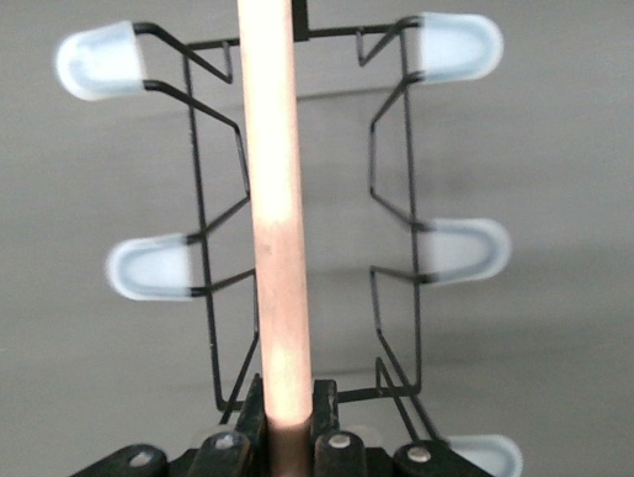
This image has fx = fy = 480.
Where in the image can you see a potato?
This photo doesn't show any potato.
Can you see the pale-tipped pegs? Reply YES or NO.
YES
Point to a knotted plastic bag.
I can't spot any knotted plastic bag.
